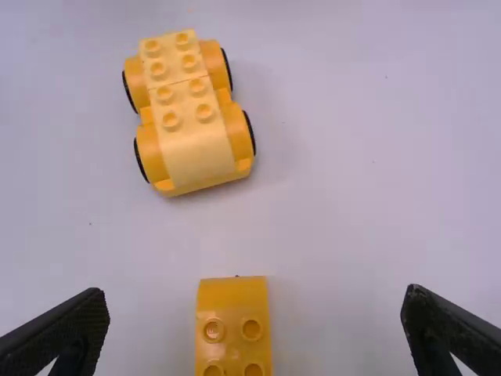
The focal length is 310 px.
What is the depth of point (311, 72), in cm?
20.8
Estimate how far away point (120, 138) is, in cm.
18.8
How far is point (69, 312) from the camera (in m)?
0.077
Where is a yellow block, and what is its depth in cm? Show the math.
Location: (232, 327)
Opposite edges: (196, 326), (269, 326)
Size in pixels = 269 - 196 = 73 px
Actual size ≈ 3.0 cm
Depth = focal length × actual size / size in pixels = 310 × 3.0 / 73 = 12.7 cm
